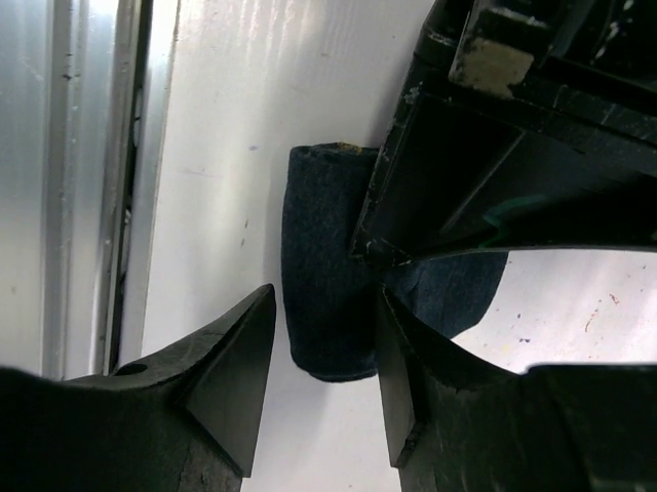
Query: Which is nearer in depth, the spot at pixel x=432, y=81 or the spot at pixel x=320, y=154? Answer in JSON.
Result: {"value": "spot at pixel x=432, y=81"}
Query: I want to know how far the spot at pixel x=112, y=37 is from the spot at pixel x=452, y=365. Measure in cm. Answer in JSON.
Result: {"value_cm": 13.9}
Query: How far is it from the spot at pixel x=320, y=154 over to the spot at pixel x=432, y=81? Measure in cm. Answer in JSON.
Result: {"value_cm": 6.5}
